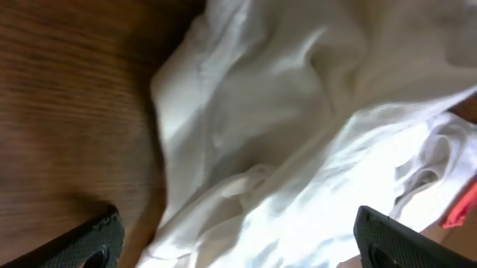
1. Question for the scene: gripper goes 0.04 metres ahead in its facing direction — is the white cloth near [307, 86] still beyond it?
no
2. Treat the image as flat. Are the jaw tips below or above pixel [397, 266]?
above
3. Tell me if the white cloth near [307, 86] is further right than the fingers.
yes
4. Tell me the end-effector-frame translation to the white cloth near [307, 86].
right 0.026 metres / up 0.049 metres / forward 0.019 metres
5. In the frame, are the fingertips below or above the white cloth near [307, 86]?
below
